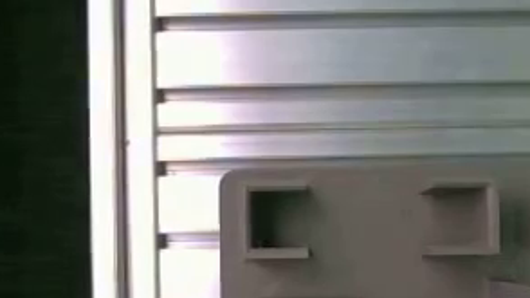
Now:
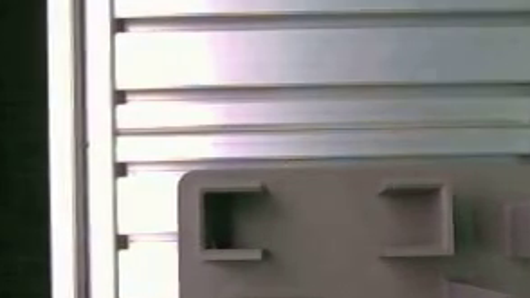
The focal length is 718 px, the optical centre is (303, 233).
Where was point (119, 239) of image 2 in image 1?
[160, 238]
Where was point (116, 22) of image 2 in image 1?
[156, 21]
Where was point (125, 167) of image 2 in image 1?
[165, 166]
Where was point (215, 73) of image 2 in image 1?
[253, 72]
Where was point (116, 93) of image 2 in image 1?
[156, 91]
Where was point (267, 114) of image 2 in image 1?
[303, 113]
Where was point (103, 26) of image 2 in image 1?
[144, 24]
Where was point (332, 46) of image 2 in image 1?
[372, 45]
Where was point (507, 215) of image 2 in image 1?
out of view
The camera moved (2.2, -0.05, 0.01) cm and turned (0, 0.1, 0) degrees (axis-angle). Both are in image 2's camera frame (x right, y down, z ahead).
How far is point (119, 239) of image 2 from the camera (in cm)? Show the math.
Same point in image 1: (160, 238)
Lens distortion: small
Corrected for the turn = (160, 238) rotated by (0, -0.1, 0) degrees = (159, 238)
Parallax in x = 159 - 119 = 40 px
Pixels from centre = 159 - 303 = -144 px
Depth = (focal length · move right - pixels from centre · move ahead) / parallax = (718 · 2.2 - (-144) · 0.01) / 40 = (1579.6 - (-1.44)) / 40 = 1581.04 / 40 = 39.5 cm
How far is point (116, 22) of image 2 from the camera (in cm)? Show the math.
Same point in image 1: (156, 21)
Lens distortion: small
Corrected for the turn = (156, 21) rotated by (0, -0.1, 0) degrees = (155, 21)
Parallax in x = 155 - 116 = 39 px
Pixels from centre = 155 - 303 = -148 px
Depth = (focal length · move right - pixels from centre · move ahead) / parallax = (718 · 2.2 - (-148) · 0.01) / 39 = (1579.6 - (-1.48)) / 39 = 1581.08 / 39 = 40.5 cm
